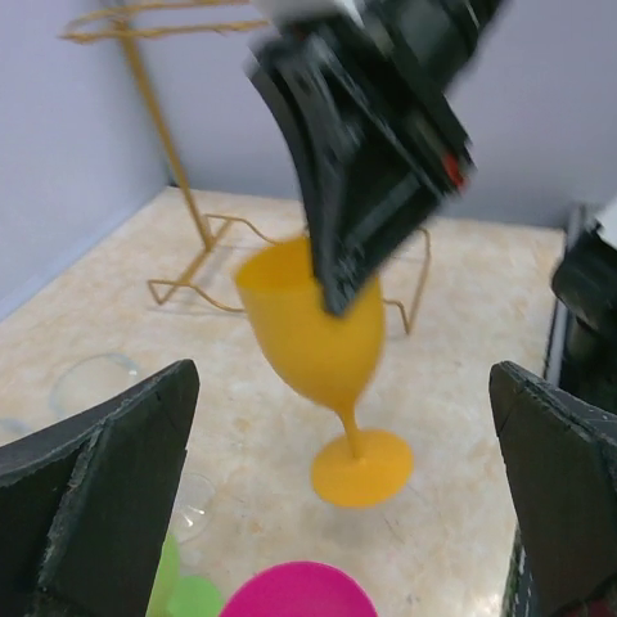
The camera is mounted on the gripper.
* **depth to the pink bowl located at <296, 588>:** 10.0 inches
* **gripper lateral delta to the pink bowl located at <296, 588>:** 0.9 inches to the left
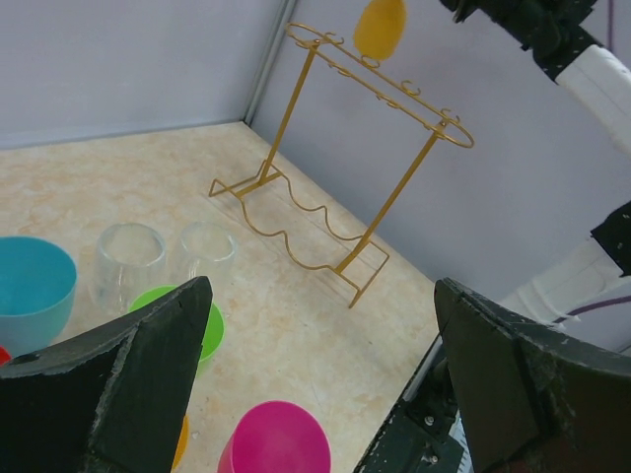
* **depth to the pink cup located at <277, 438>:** 13.5 inches
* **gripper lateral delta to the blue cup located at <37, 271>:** 10.2 inches to the left
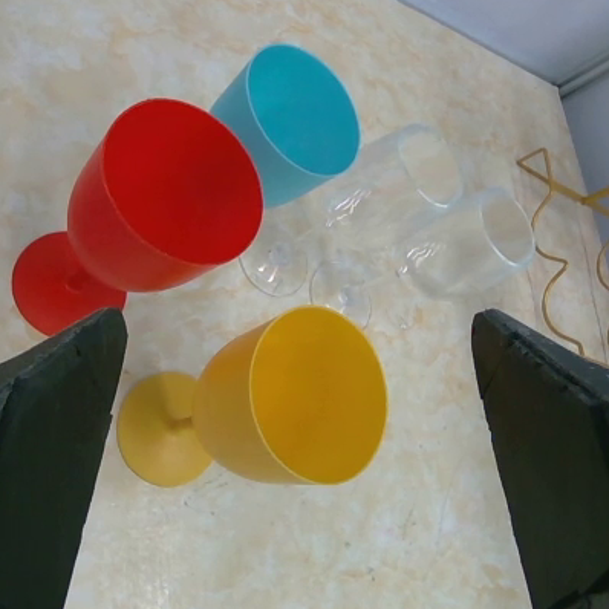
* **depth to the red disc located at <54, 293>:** 15.0 inches
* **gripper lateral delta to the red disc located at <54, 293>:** 6.2 inches to the left
